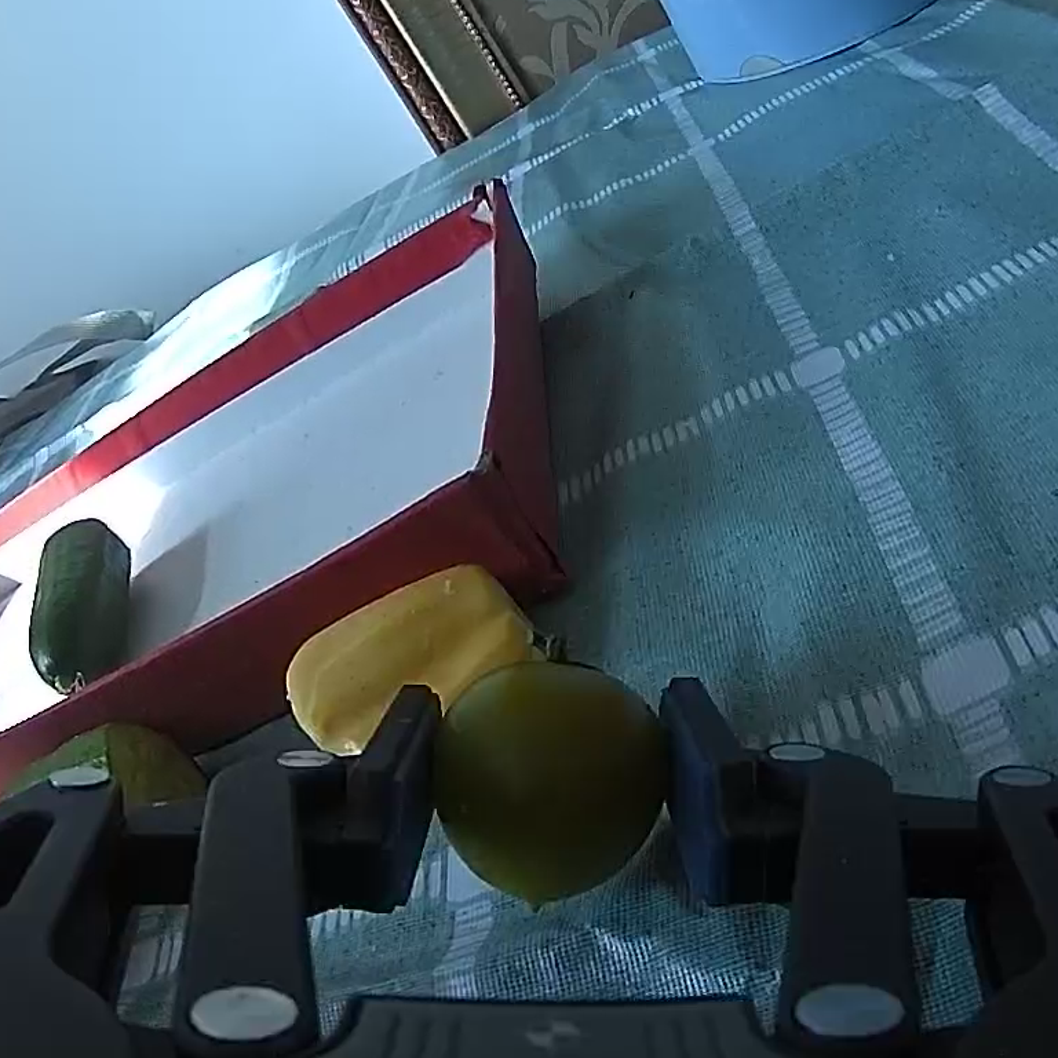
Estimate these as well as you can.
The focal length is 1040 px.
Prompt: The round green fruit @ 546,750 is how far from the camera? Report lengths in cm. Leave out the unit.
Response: 12.0

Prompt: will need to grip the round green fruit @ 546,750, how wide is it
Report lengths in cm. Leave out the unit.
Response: 2.9

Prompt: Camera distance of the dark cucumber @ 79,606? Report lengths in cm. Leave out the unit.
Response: 30.0

